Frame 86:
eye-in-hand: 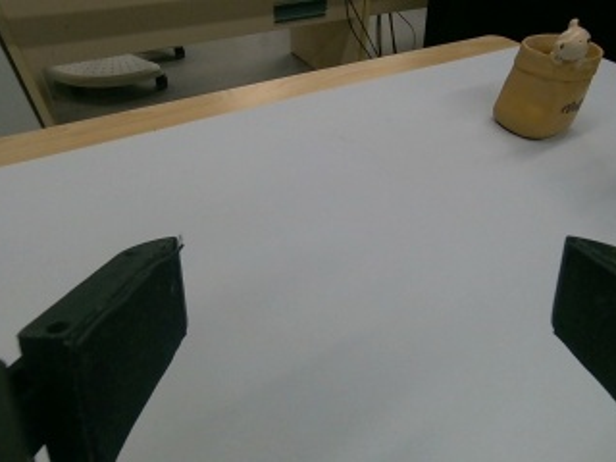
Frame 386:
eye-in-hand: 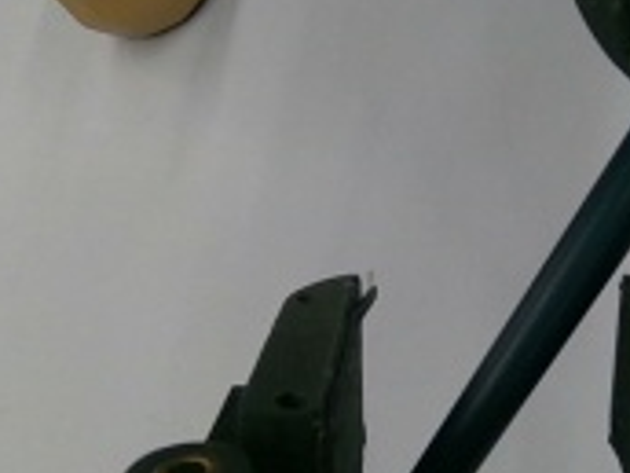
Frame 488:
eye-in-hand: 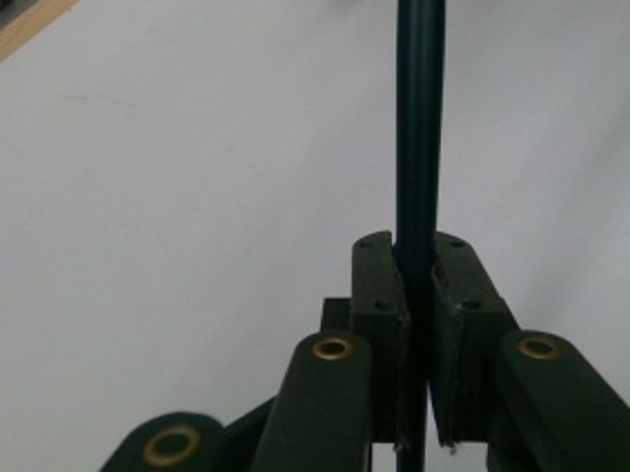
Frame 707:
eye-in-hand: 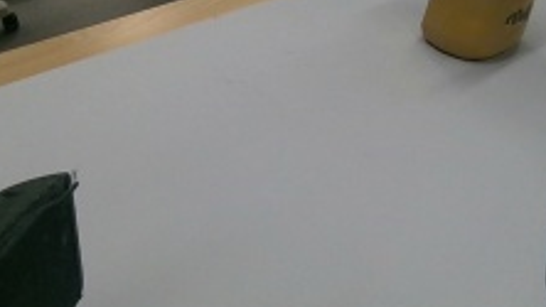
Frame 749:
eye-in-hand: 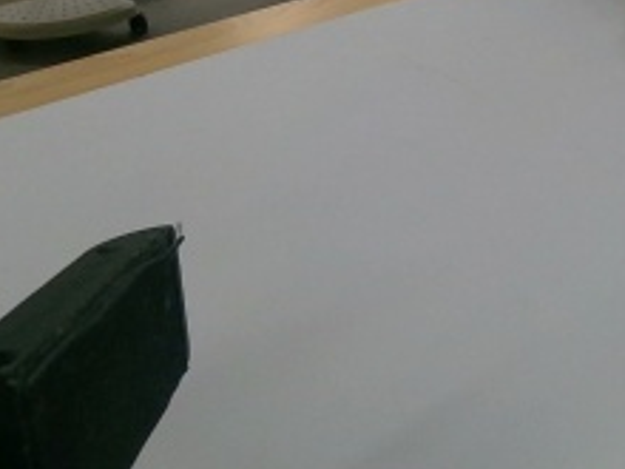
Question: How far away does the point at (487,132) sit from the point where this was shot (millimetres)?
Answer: 331 mm

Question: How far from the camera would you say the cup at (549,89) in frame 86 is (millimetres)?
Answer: 367 mm

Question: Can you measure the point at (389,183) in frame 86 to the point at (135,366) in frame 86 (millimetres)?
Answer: 295 mm

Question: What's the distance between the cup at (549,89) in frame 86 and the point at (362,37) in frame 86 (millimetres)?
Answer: 1406 mm

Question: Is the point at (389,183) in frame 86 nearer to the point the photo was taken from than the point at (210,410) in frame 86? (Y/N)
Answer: N

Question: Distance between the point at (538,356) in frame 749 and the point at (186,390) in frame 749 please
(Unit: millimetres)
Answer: 130 mm

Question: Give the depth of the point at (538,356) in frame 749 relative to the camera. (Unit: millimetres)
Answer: 222 mm

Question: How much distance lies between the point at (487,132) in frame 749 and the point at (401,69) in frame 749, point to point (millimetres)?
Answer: 85 mm

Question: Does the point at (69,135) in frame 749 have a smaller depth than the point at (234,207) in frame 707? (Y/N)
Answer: N

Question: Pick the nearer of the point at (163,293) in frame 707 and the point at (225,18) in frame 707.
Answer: the point at (163,293) in frame 707

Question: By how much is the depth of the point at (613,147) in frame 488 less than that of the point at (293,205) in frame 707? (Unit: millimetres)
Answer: 106 mm

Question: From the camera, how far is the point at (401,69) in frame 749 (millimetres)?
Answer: 389 mm

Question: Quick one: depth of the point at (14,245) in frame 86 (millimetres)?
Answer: 289 mm

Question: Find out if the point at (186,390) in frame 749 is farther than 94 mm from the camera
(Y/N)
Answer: Y

